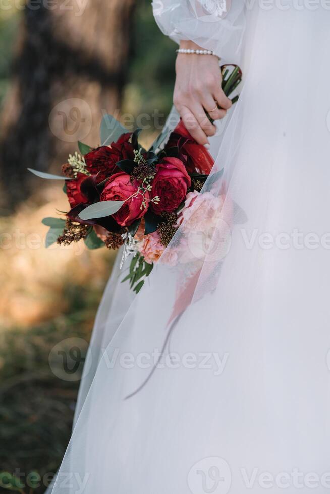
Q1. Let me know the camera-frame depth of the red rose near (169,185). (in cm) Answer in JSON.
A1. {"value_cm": 97.2}

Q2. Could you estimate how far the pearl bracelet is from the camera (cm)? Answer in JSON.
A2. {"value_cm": 106.1}

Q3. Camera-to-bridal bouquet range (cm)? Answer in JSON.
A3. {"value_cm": 97.4}

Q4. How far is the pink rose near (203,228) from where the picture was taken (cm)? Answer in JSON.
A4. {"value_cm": 98.8}

